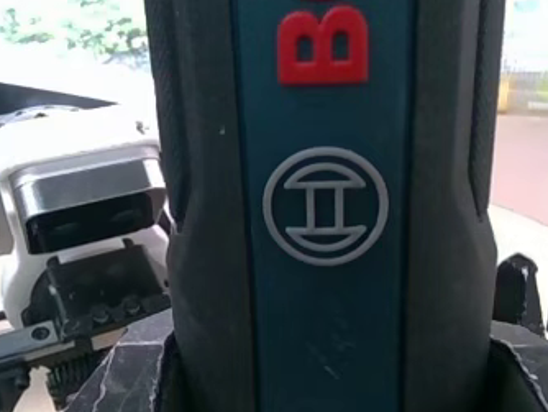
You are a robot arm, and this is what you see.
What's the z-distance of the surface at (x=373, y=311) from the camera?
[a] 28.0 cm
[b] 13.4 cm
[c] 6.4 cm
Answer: c
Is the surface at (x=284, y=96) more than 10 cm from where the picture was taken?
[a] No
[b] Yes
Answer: a
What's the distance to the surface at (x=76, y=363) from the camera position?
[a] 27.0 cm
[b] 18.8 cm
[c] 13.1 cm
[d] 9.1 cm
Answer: b
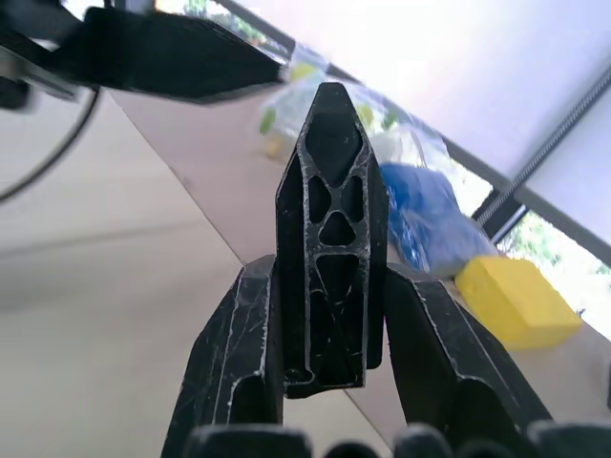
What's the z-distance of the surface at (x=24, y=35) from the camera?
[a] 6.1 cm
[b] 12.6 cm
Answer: b
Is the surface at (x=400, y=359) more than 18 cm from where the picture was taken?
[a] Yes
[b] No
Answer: b
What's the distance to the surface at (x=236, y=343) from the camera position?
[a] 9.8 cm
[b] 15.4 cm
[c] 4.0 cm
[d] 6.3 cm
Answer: d
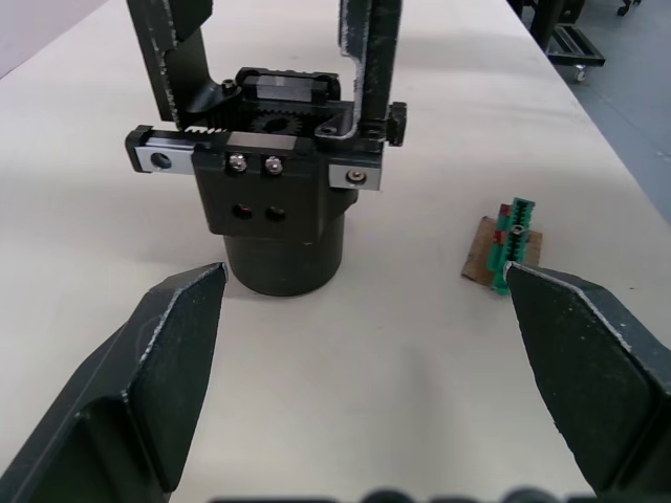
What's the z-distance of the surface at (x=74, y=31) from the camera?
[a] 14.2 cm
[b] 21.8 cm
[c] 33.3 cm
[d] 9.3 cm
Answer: c
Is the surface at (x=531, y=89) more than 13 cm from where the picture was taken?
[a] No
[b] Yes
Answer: b
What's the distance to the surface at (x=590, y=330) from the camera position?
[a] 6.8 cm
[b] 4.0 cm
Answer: a
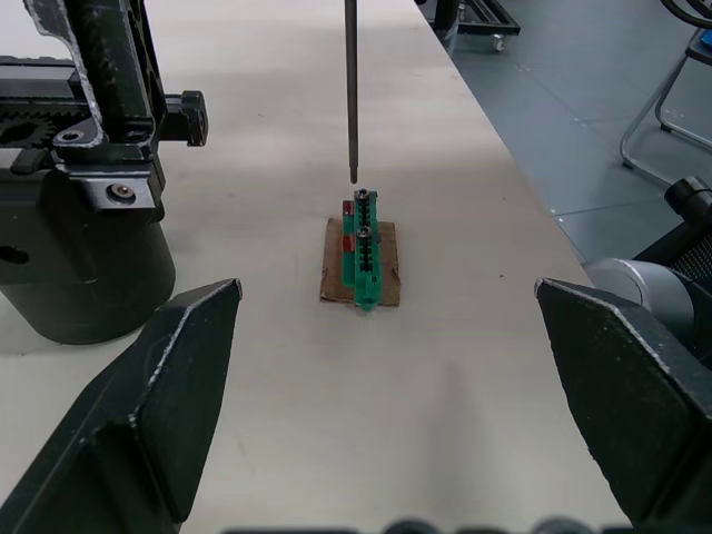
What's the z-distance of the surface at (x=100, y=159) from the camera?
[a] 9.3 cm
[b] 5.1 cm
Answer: a
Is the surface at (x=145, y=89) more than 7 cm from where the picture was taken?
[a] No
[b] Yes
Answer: b
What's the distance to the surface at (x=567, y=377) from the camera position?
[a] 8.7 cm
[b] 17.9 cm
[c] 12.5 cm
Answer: a
